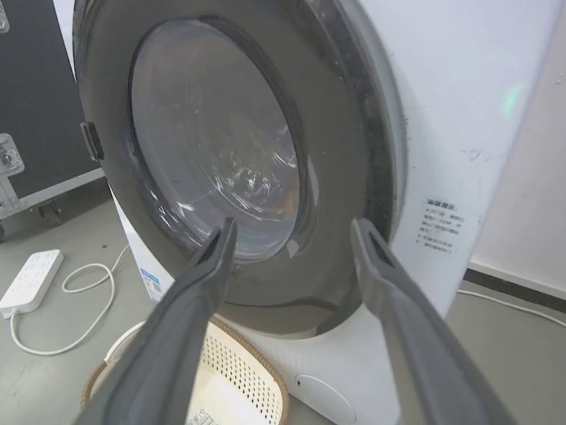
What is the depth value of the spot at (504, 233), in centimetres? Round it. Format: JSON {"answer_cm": 73}
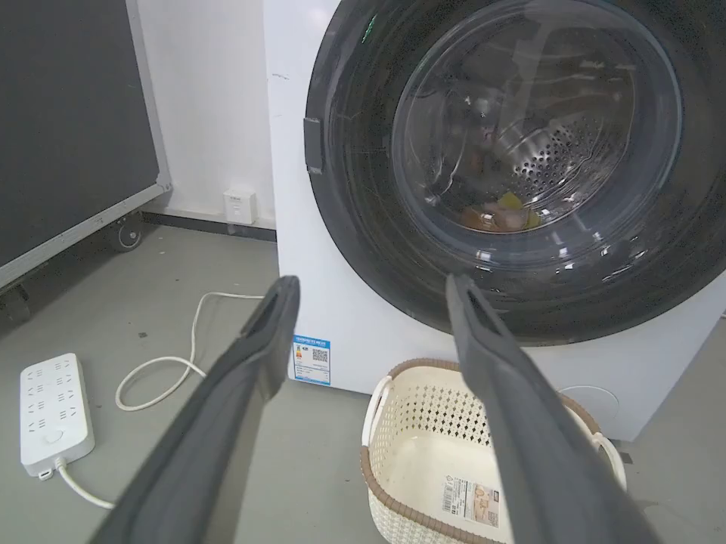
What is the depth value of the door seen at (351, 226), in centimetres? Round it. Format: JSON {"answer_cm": 47}
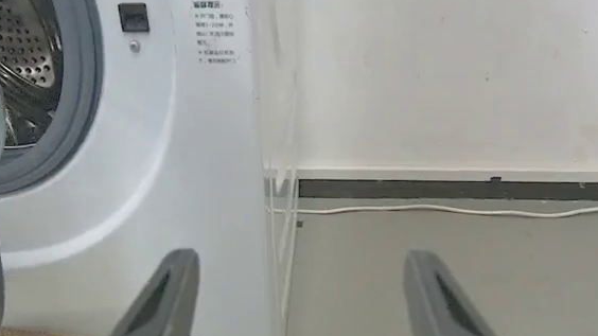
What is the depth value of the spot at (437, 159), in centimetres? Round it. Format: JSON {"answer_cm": 107}
